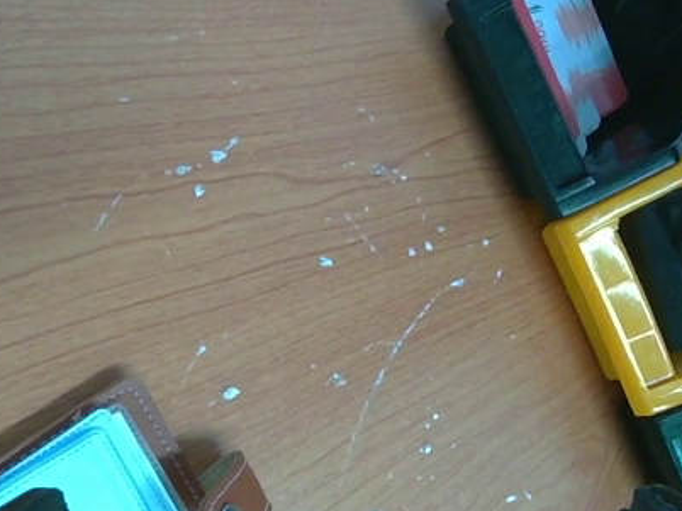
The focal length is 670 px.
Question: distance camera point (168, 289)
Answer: 217 mm

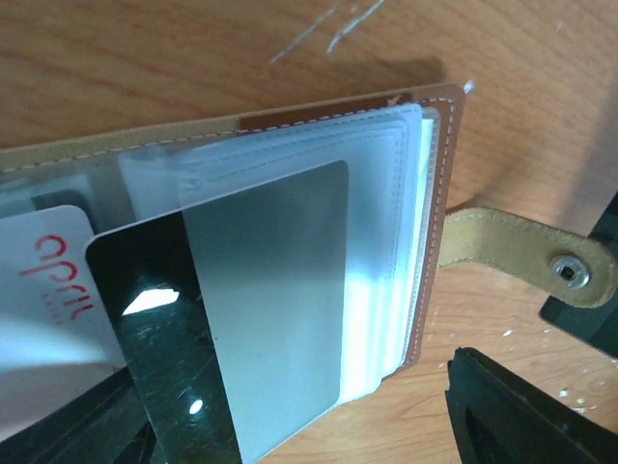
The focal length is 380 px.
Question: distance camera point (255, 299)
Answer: 82 mm

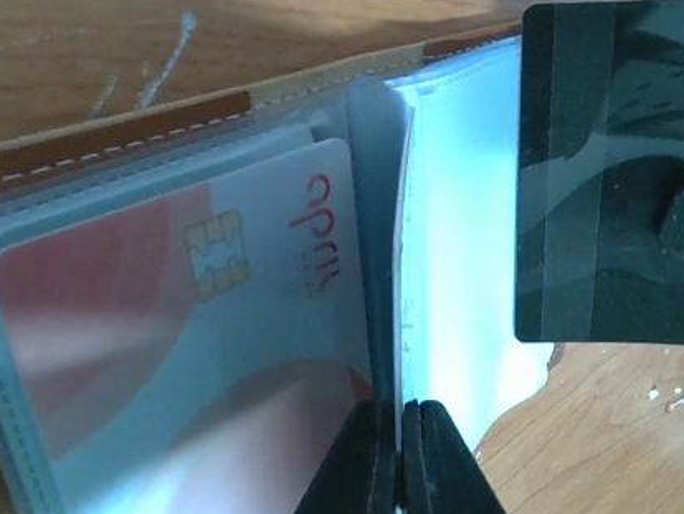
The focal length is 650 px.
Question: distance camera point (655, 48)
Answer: 130 mm

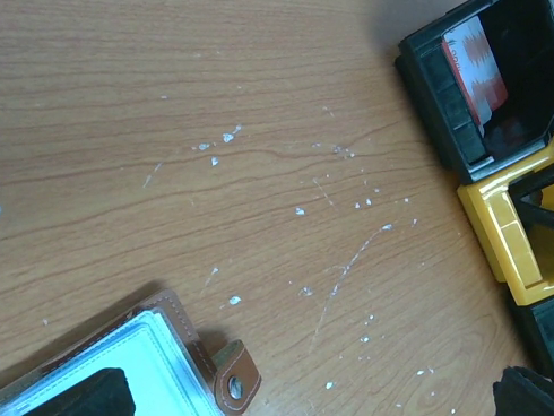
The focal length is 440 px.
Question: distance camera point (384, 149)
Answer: 323 mm

